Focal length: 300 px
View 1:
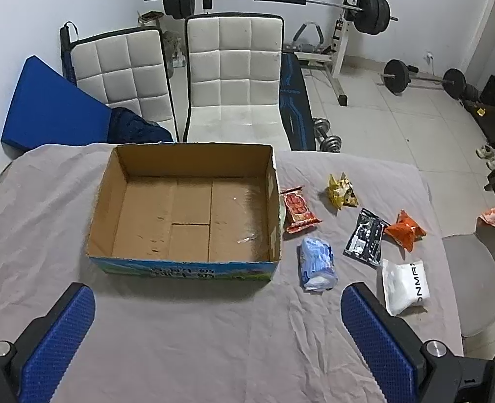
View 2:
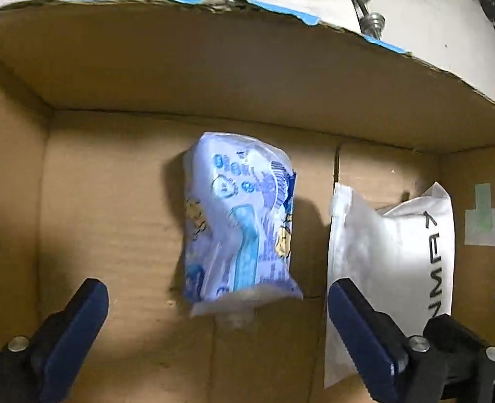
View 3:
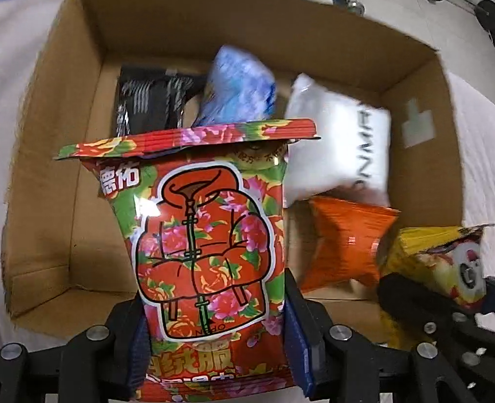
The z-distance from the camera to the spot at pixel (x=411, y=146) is 27.3 cm.
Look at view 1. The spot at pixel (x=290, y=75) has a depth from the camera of 187.0 cm.
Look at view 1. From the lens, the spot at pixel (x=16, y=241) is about 53.5 cm away.
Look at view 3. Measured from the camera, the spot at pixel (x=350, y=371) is 6.1 cm away.
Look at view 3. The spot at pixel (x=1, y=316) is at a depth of 20.6 cm.
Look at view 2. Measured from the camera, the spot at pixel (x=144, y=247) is 17.6 cm away.
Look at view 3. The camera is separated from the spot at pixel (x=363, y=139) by 24.0 cm.
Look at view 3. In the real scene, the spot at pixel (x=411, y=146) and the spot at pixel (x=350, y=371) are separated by 27.3 cm, point to point.
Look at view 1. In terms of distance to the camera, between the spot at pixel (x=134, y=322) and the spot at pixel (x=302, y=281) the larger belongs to the spot at pixel (x=302, y=281).
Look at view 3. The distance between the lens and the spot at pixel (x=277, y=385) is 9.3 cm.
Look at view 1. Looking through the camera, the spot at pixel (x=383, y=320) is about 8.7 cm away.
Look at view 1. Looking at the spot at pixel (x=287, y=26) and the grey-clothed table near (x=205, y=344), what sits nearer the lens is the grey-clothed table near (x=205, y=344).
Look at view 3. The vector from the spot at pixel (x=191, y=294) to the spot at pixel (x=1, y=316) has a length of 26.2 cm.
